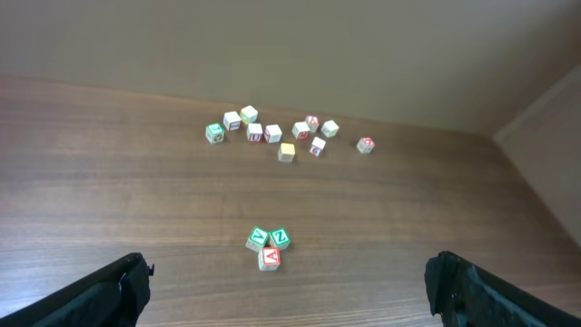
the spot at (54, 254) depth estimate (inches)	17
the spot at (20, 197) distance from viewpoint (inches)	19
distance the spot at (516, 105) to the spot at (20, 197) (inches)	50
